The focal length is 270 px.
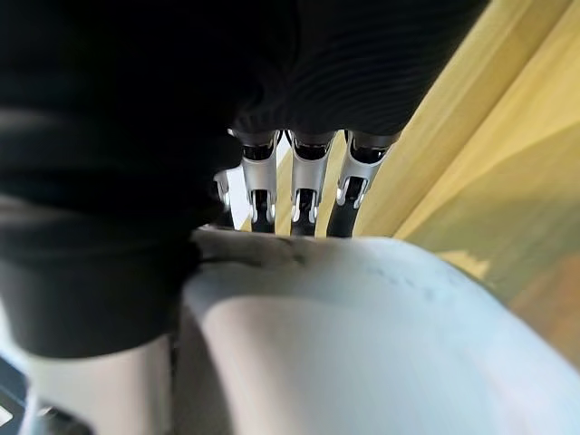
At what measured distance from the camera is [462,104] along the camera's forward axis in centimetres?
12.6

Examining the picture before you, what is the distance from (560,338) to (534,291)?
0.68 inches

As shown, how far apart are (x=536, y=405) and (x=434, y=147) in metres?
0.107

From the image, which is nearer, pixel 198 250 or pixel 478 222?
pixel 198 250

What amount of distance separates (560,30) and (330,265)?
0.416 ft

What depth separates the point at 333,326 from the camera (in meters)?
0.071

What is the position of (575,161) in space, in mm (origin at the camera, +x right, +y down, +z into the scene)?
(102, -23, 92)

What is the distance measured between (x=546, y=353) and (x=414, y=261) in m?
0.046

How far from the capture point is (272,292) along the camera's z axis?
0.236 feet

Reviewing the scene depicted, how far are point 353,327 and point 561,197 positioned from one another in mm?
91

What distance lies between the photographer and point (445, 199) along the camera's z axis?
129 mm

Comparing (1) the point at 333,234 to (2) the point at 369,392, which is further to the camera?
(1) the point at 333,234

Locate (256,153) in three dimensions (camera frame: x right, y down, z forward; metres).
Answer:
(-0.010, -0.029, 0.108)

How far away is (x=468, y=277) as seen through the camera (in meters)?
0.114

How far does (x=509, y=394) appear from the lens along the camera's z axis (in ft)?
0.246

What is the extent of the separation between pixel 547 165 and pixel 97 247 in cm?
14.1

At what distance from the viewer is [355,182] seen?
0.117 metres

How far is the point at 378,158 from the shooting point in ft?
0.352

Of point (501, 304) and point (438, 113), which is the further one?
point (438, 113)

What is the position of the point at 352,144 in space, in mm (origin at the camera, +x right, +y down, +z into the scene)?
(27, -31, 103)

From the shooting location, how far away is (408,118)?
8.1cm

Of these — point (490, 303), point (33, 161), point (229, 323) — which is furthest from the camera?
point (490, 303)

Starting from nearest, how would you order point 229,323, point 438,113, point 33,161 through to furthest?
point 33,161 → point 229,323 → point 438,113
